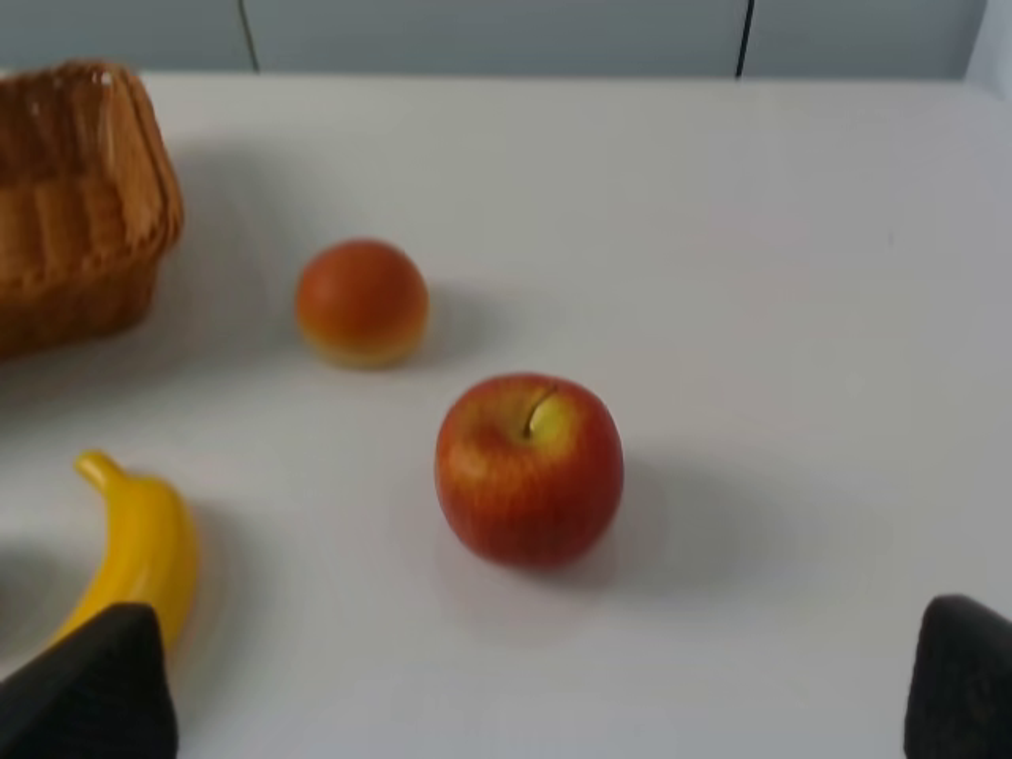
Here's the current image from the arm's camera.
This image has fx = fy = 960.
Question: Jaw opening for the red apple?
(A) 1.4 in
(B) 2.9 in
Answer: B

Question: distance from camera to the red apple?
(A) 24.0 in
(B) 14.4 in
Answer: B

